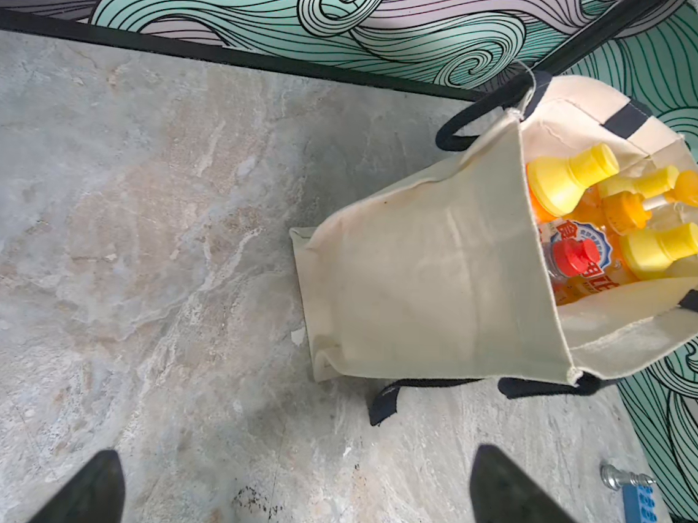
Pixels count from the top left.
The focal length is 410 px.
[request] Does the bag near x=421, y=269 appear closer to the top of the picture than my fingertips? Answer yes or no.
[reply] Yes.
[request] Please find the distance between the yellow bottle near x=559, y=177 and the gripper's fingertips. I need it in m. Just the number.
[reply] 0.368
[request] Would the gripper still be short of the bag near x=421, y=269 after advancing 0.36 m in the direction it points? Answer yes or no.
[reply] No.
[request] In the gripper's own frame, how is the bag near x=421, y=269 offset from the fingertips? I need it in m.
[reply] 0.090 to the right, 0.071 down, 0.189 forward
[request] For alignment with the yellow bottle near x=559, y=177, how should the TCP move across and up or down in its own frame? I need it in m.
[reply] 0.234 to the right, 0.040 down
